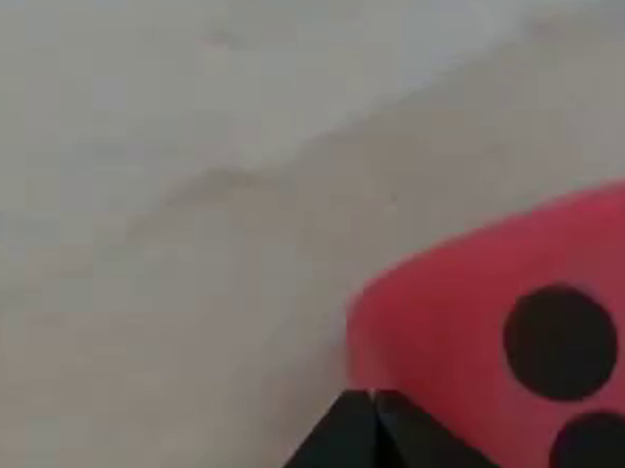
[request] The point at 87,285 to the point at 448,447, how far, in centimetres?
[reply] 12.2 cm
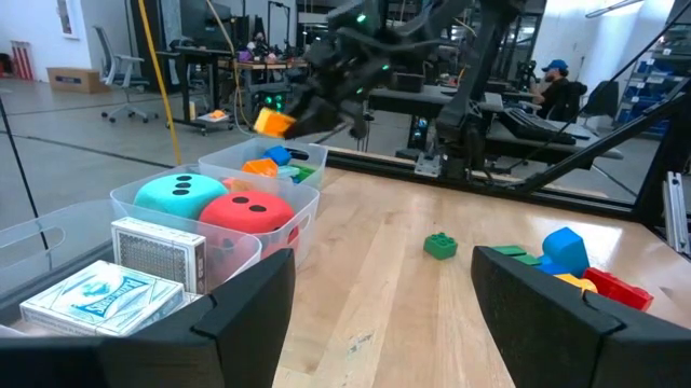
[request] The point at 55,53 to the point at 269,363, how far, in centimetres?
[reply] 569.8 cm
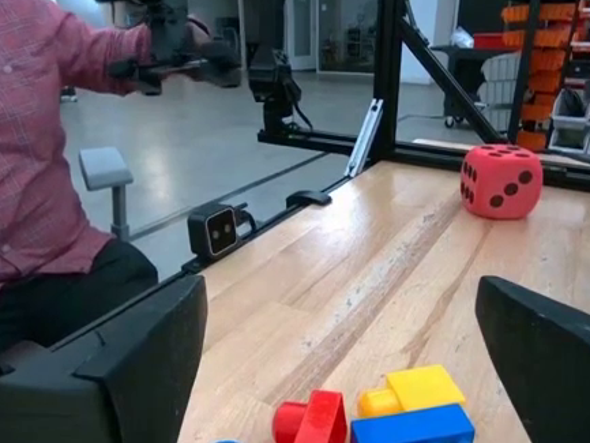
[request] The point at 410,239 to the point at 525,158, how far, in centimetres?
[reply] 17.4 cm
